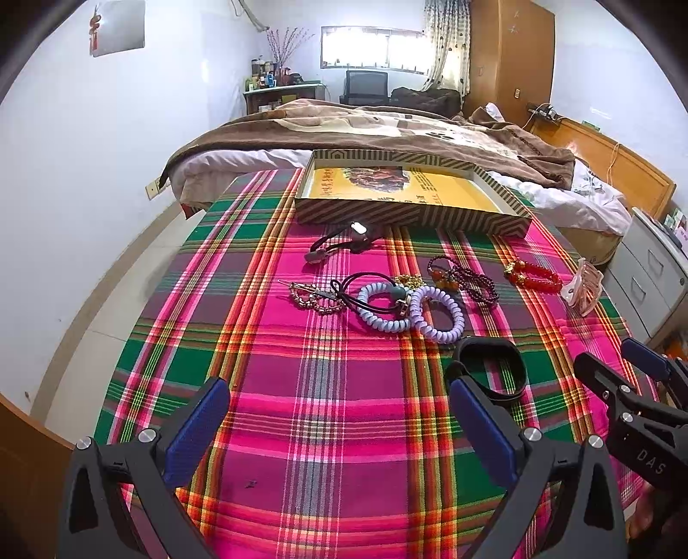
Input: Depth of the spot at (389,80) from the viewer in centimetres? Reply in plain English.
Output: The photo places the spot at (389,80) at a depth of 198.7 cm.
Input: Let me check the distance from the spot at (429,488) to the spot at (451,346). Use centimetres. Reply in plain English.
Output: From the spot at (429,488) to the spot at (451,346) it is 10.9 cm.
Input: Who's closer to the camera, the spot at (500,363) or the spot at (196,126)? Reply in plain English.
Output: Between the spot at (196,126) and the spot at (500,363), the nearer to the camera turns out to be the spot at (500,363).
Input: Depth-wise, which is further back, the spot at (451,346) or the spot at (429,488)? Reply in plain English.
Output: Between the spot at (451,346) and the spot at (429,488), the one lying at greater depth is the spot at (451,346).
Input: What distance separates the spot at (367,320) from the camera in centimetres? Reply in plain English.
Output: From the viewpoint of this photo, the spot at (367,320) is 20.4 cm away.
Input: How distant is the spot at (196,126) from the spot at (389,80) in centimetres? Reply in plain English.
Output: The estimated distance from the spot at (196,126) to the spot at (389,80) is 193.9 cm.
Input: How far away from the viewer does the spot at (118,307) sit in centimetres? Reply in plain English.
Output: The depth of the spot at (118,307) is 88.9 cm.
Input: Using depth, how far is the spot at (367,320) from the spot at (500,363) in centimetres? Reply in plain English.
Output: Straight-line distance, the spot at (367,320) to the spot at (500,363): 11.5 cm.
